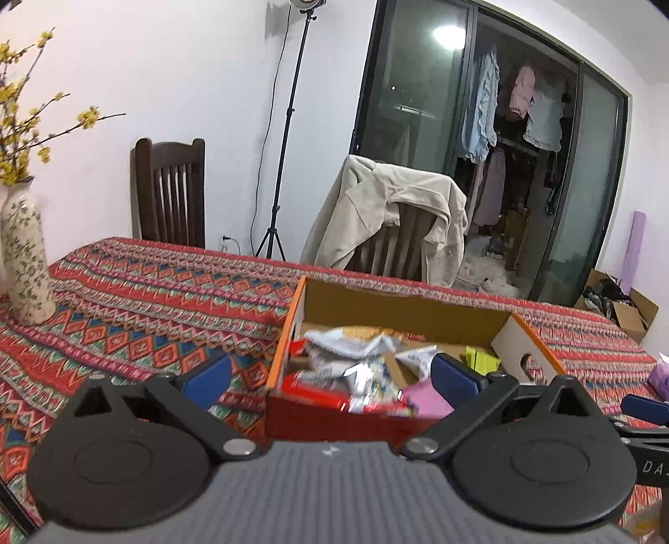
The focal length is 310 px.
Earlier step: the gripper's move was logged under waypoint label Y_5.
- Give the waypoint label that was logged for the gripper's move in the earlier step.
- Y_5
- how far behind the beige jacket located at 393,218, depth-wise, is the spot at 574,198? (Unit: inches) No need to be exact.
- 31 in
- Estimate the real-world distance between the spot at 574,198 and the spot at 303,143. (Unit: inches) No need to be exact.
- 84 in
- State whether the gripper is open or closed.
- Open.
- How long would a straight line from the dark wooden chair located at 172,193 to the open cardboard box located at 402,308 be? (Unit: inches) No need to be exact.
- 31 in
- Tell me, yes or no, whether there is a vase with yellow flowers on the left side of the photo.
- Yes, there is.
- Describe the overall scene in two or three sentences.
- An open box holding assorted packets sits on a table covered with a red patterned cloth, with two dark gripper fingers in the foreground. Behind the table are wooden chairs, one draped with a beige garment, and a black stand against a white wall. A closet with sliding glass doors and hanging clothes is in the background.
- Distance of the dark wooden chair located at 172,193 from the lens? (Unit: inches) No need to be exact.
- 33 in
